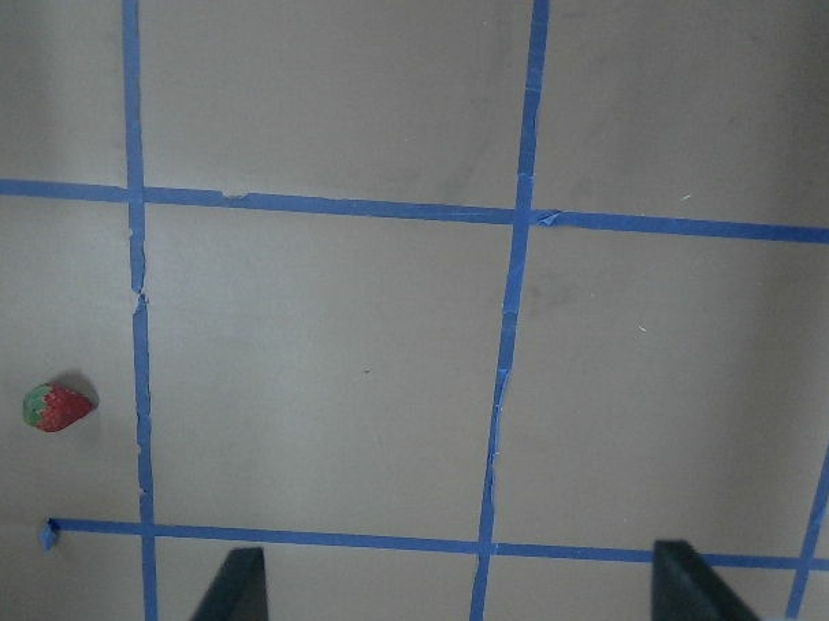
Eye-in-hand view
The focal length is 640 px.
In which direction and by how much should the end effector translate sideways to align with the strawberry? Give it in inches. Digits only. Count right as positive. -9.4
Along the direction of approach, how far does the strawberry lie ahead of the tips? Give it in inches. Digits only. 9.4
